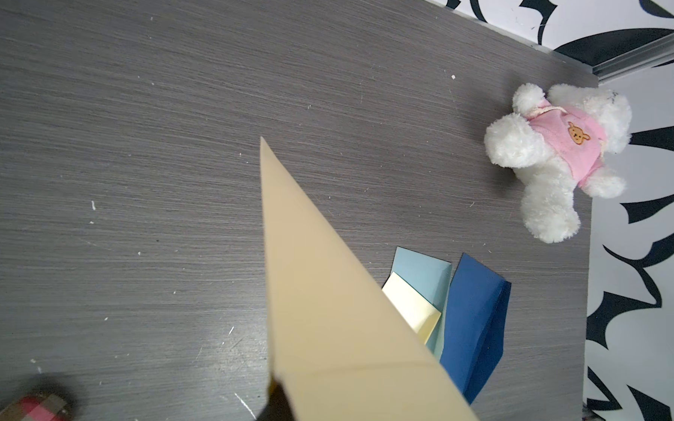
Could you estimate how far the surface at 254,23 is from the camera? Answer: 333 mm
I need the depth offset of the surface at 513,408 relative to the surface at 546,138, please. Answer: 80 mm
The surface at 231,307 and the surface at 403,187: which of them is farther from the lens? Answer: The surface at 403,187
how far is it the surface at 231,307 to the surface at 403,187 Answer: 292 mm
Say the depth of the surface at 187,313. Answer: 318 mm
